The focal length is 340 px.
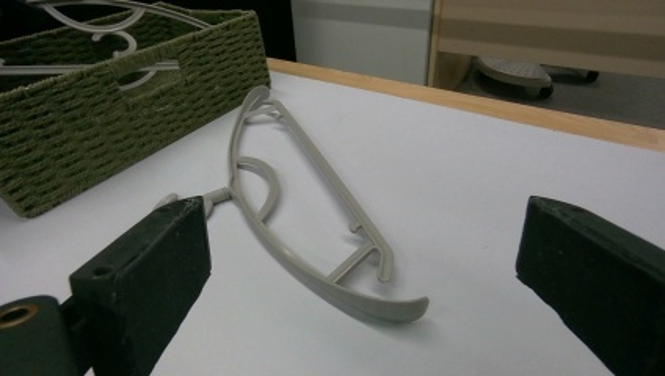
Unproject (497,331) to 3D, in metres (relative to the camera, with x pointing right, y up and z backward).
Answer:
(0.112, -0.097, -0.228)

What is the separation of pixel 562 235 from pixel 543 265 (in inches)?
0.41

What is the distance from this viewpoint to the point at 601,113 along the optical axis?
4.919 ft

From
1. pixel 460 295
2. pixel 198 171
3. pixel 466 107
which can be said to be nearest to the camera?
pixel 460 295

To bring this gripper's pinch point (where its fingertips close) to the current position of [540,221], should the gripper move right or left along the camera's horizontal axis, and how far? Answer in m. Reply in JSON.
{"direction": "right", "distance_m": 0.044}

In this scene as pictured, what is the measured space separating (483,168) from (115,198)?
405 millimetres

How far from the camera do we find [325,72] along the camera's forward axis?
64.1cm

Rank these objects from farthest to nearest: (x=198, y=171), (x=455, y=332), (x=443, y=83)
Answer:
1. (x=443, y=83)
2. (x=198, y=171)
3. (x=455, y=332)

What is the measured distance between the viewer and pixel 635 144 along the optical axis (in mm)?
384

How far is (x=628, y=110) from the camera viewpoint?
150.3cm

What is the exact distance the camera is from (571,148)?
0.37 meters

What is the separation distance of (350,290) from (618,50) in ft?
4.47

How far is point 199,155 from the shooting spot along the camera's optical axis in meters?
0.43

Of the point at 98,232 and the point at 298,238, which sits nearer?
the point at 298,238

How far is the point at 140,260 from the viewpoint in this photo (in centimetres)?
6.4

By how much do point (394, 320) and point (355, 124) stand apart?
0.28m

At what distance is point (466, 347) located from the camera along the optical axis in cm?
22.2

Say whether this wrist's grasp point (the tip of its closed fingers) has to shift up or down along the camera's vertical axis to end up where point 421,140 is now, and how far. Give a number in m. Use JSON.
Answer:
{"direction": "up", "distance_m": 0.064}

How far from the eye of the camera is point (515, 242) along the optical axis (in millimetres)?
283

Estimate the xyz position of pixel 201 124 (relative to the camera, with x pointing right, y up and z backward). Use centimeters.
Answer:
(-18.6, 9.0, -48.6)

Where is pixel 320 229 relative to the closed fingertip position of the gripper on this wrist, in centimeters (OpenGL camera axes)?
(-1.9, -3.2, -20.2)

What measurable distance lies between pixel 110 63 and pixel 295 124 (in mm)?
216

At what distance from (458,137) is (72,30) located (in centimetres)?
60.2

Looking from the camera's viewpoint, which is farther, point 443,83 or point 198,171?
point 443,83

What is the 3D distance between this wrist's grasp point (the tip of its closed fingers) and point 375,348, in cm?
15.4

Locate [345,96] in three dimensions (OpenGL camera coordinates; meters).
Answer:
(0.021, 0.140, -0.523)

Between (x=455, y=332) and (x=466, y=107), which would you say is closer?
(x=455, y=332)
